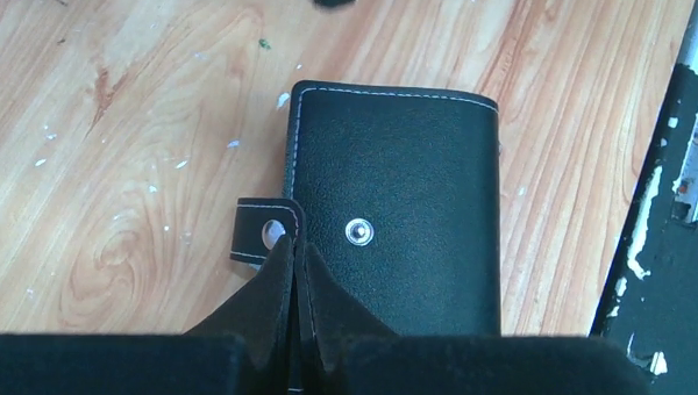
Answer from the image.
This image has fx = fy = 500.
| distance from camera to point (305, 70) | 20.0 centimetres. |
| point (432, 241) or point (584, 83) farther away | Point (584, 83). |
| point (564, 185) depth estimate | 19.8 centimetres. |
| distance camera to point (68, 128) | 18.5 centimetres. |
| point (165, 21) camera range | 19.9 centimetres. |
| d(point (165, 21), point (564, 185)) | 17.1 centimetres. |
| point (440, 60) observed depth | 20.6 centimetres. |
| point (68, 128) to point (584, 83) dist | 20.6 centimetres. |
